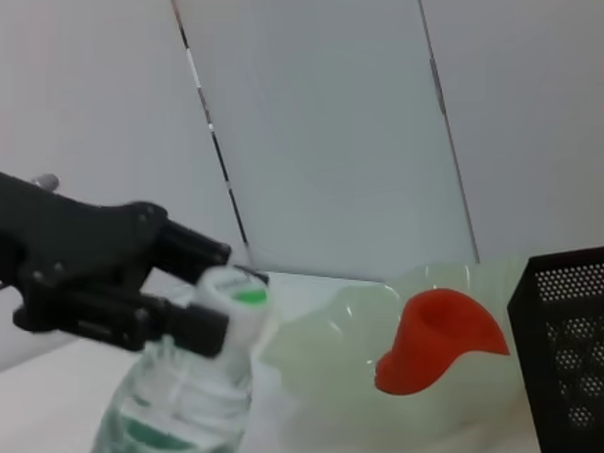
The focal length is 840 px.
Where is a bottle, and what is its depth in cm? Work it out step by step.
Location: (172, 427)
Endpoints: (113, 397), (238, 442)
Span in pixels = sqrt((238 - 113)^2 + (442 - 397)^2) = 133 px
Actual span ≈ 5.7 cm
Distance from the camera = focal length * actual span / span in pixels = 840 * 5.7 / 133 = 36.0 cm
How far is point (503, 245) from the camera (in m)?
0.702
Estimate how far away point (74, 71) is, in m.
0.895
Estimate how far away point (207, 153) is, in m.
0.995
